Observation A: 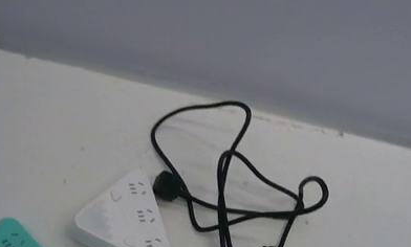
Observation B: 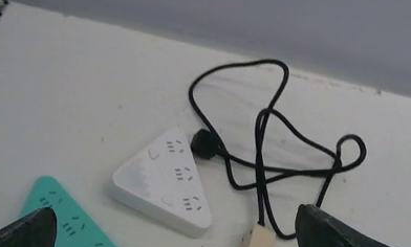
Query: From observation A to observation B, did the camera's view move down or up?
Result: down
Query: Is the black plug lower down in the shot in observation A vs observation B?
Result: yes
